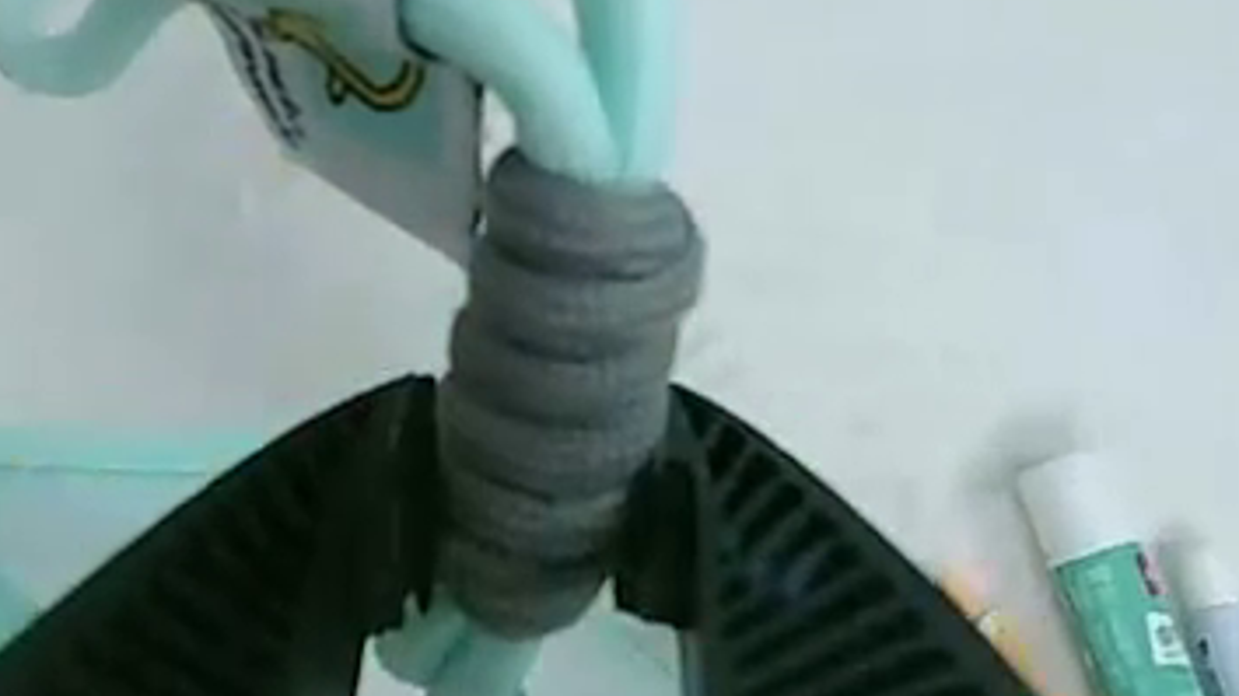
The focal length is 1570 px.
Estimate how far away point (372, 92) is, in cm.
12.5
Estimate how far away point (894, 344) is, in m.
0.375
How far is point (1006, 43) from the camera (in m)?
0.411
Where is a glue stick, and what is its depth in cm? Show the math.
Pixel: (1114, 603)
Opposite edges: (1090, 673), (1181, 638)
Apparent size = √((1181 − 1090)² + (673 − 638)²) = 97 px
True size ≈ 2.1 cm
Distance from the camera = focal length × true size / apparent size = 1570 × 2.1 / 97 = 34.0 cm
